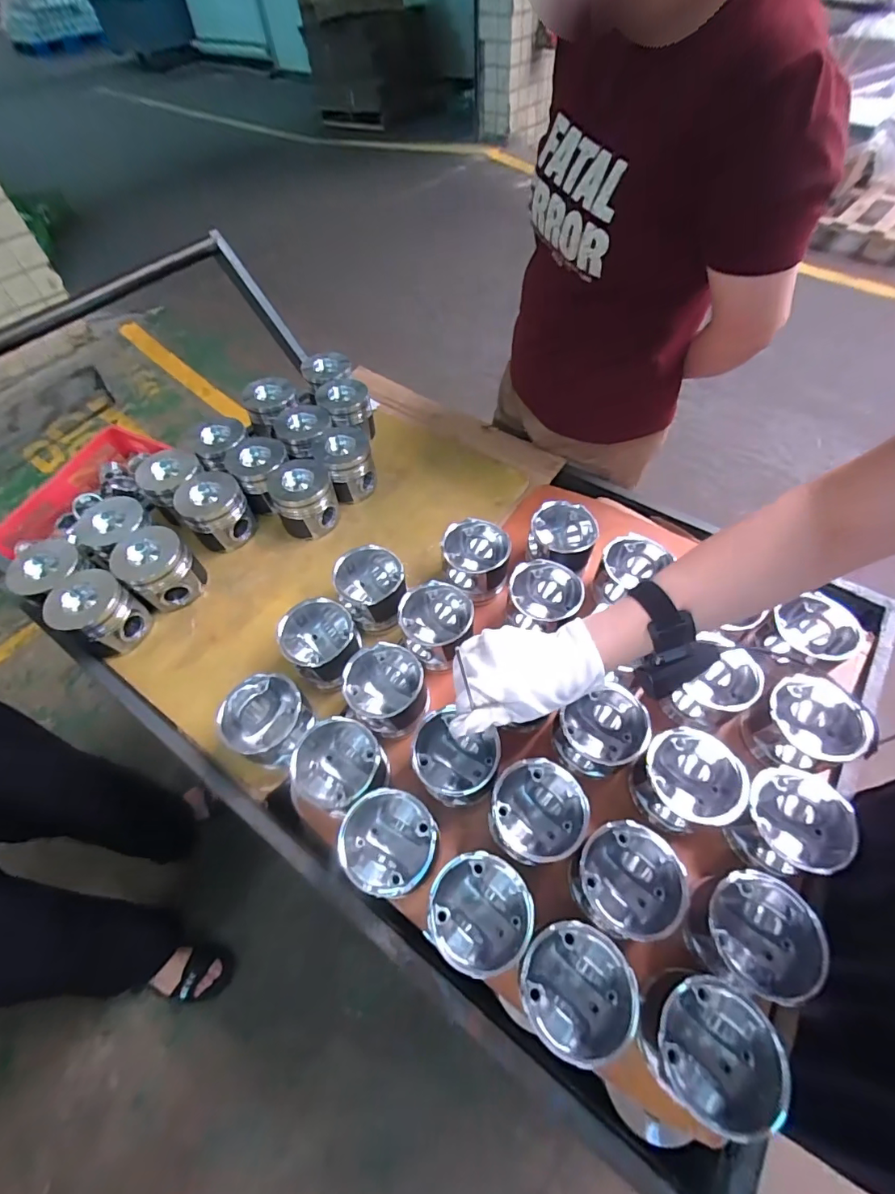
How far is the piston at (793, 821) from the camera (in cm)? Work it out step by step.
Endpoints: (727, 831), (858, 831)
Physical size ≈ 13.5 cm
Size in pixels = 858 − 727 = 131 px
Focal length ≈ 490 px
Distance from the camera = focal length × physical size ÷ size in pixels = 490 × 13.5 ÷ 131 = 50.5 cm
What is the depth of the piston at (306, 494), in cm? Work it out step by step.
Endpoints: (302, 459), (302, 539)
Physical size ≈ 12.8 cm
Size in pixels = 539 − 459 = 80 px
Distance from the camera = focal length × physical size ÷ size in pixels = 490 × 12.8 ÷ 80 = 78.4 cm
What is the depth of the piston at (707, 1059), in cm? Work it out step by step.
Endpoints: (716, 977), (717, 1136)
Physical size ≈ 13.5 cm
Size in pixels = √((717 − 716)² + (1136 − 977)²) = 159 px
Distance from the camera = focal length × physical size ÷ size in pixels = 490 × 13.5 ÷ 159 = 41.6 cm
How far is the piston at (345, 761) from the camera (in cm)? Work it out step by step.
Endpoints: (339, 716), (339, 818)
Physical size ≈ 11.5 cm
Size in pixels = 818 − 716 = 102 px
Distance from the camera = focal length × physical size ÷ size in pixels = 490 × 11.5 ÷ 102 = 55.2 cm
